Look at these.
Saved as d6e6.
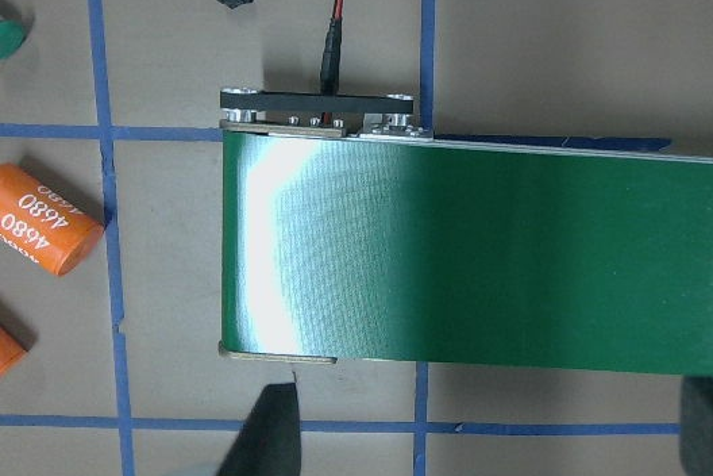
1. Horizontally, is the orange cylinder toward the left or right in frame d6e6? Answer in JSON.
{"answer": "left"}
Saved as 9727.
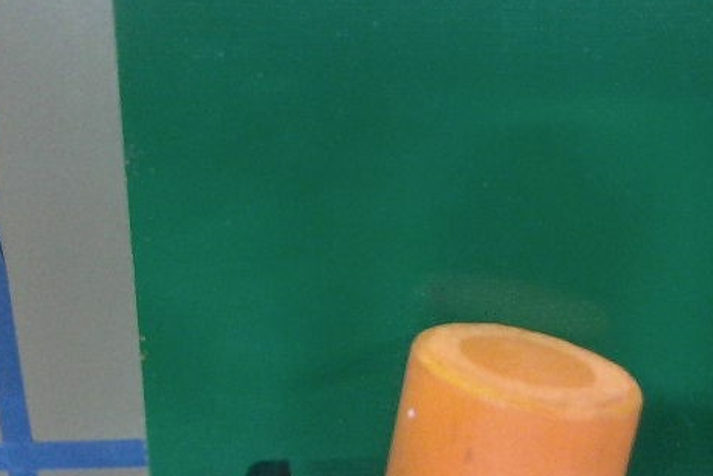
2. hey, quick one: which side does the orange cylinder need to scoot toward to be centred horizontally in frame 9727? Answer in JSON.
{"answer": "left"}
